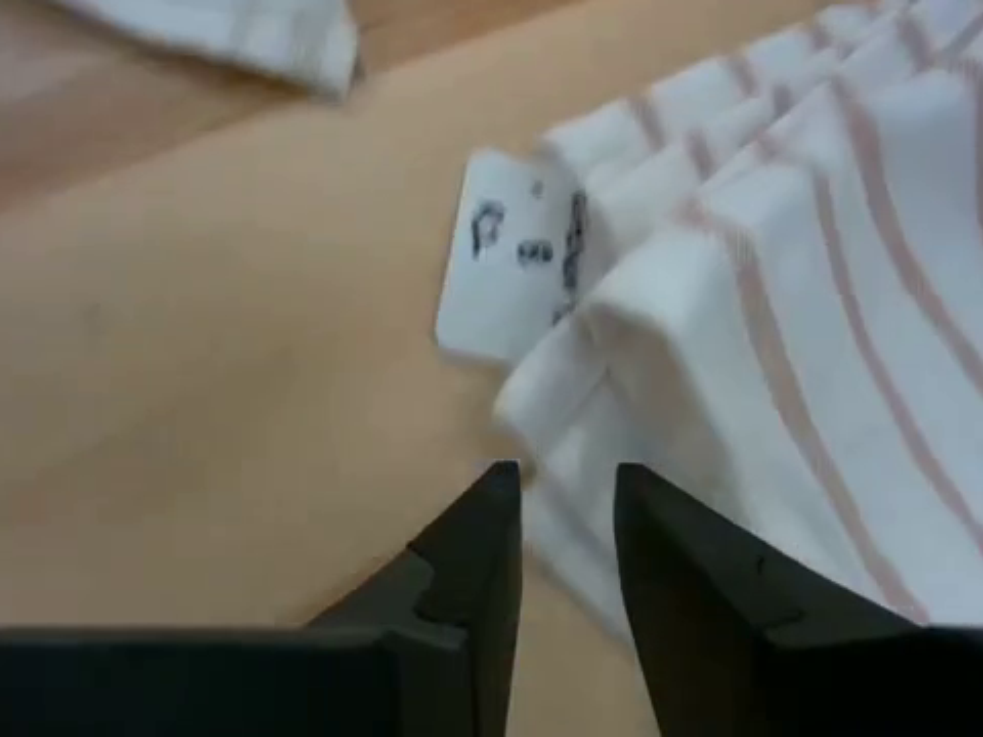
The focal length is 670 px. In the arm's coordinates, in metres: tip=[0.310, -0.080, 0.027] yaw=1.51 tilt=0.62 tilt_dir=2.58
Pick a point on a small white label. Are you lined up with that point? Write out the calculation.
Small white label: pixel (515, 258)
Going straight down, the gripper lands at: (511, 492)
Offset right in the picture ≈ 0.001 m
Offset up in the picture ≈ 0.051 m
Picture right, in the arm's axes = (cos(yaw), sin(yaw)) = (cos(1.51), sin(1.51)) = (0.061, 0.998)
Picture up, in the arm's axes = (-sin(yaw), cos(yaw)) = (-0.998, 0.061)
Move = offset right · picture right + offset up · picture up = 0.001 · (0.061, 0.998) + 0.051 · (-0.998, 0.061) = (-0.051, 0.004) m
New position = tip + move = (0.310, -0.080) + (-0.051, 0.004) = (0.259, -0.076) m
Length of the move = √((-0.051)² + 0.004²) = 0.051 m
Lined up (within 0.02 m)? 0.051 ≥ 0.02, so no
